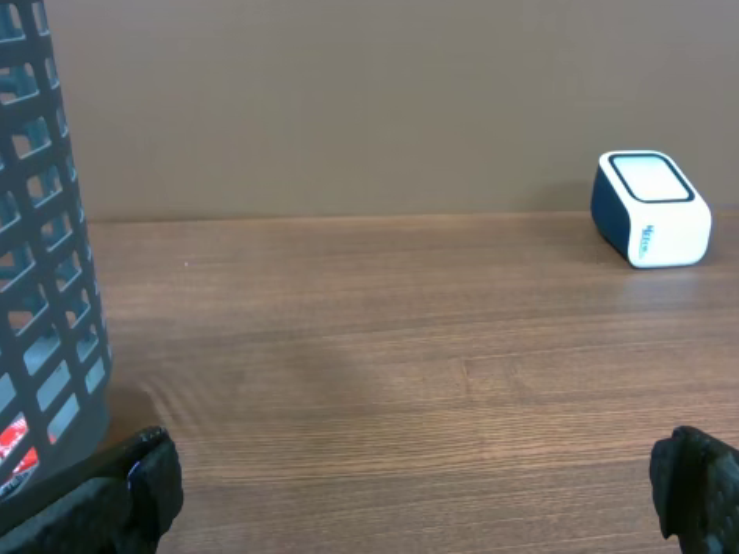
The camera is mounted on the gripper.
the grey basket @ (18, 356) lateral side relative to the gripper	Left.
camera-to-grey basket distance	22.2 cm.
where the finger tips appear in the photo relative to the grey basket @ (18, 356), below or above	Below.
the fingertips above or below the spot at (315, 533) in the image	Above.
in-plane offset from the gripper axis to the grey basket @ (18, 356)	Left 17.9 cm / down 5.8 cm.
